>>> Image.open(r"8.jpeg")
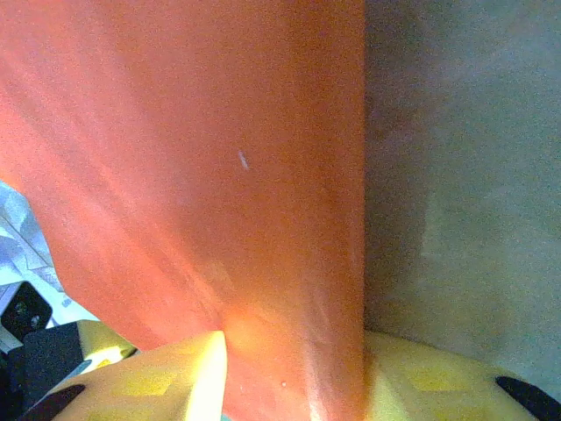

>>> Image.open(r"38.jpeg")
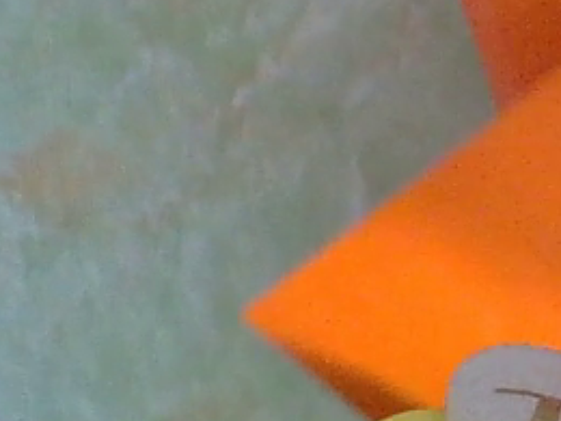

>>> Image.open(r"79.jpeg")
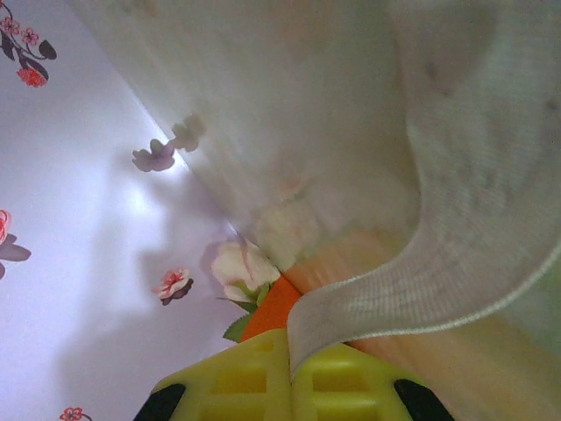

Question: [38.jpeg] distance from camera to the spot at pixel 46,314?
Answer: 556 mm

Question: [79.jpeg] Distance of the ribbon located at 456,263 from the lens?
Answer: 66 mm

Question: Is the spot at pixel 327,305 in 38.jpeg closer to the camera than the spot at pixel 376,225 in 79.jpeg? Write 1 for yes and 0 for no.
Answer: 0

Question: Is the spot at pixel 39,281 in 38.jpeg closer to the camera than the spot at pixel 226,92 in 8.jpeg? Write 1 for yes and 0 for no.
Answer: 0

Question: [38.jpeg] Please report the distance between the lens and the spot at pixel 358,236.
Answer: 234 mm

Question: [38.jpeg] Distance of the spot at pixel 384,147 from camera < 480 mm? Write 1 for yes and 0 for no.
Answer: 1

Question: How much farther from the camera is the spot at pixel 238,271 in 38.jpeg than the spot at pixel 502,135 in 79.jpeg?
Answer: 365 mm

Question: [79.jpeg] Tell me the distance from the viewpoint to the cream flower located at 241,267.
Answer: 314 mm

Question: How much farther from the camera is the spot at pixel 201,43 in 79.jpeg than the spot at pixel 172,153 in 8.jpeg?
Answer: 26 mm

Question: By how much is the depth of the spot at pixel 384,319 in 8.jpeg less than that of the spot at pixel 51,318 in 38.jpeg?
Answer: 476 mm

